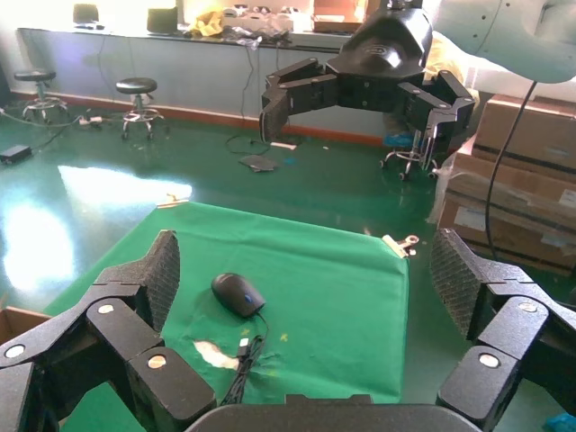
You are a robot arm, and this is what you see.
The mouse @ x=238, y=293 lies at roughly 0.655 m from the camera.
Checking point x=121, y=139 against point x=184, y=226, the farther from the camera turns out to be point x=121, y=139.
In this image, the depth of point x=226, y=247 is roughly 0.802 m.
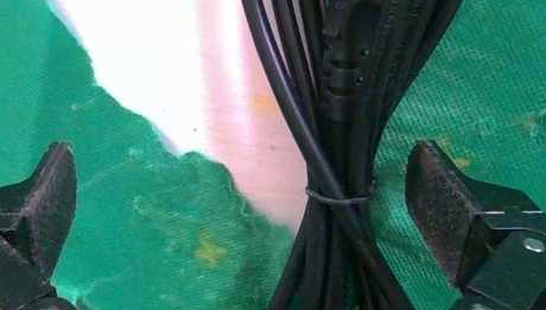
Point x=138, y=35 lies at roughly 0.179 m from the camera.
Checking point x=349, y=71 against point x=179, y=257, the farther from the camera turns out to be point x=179, y=257.
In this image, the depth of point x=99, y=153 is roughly 0.201 m.
